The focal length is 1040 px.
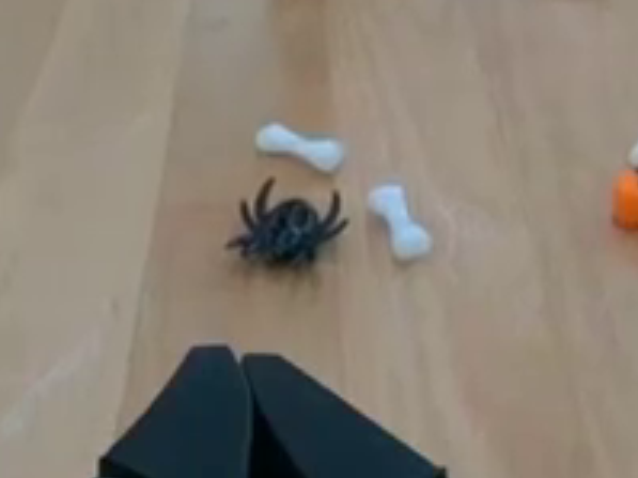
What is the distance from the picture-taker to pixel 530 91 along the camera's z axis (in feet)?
1.035

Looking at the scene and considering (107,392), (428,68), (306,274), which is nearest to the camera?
(107,392)

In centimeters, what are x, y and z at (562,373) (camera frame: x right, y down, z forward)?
(4.8, 2.7, 22.2)

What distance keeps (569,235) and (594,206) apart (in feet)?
0.048

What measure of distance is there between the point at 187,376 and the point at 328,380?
12.4 cm

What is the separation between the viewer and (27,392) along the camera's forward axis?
0.213 m

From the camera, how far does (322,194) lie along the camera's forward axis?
274 mm

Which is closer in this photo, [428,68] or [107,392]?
[107,392]

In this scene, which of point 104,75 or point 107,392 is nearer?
point 107,392

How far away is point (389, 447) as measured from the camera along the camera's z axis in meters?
0.081

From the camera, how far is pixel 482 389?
217 mm

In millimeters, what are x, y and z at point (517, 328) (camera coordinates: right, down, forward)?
(41, 19, 233)

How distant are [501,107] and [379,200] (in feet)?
0.205

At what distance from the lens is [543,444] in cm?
20.5

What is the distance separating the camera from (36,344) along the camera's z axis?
22.5cm

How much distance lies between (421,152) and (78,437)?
0.130 meters

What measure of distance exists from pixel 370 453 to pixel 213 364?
0.078ft

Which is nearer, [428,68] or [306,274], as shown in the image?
[306,274]

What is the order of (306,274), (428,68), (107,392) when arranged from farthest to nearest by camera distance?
(428,68), (306,274), (107,392)

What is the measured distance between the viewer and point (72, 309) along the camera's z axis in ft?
0.770

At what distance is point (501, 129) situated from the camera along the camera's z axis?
0.978ft

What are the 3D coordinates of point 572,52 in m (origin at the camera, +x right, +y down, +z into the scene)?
(0.074, -0.056, 0.332)
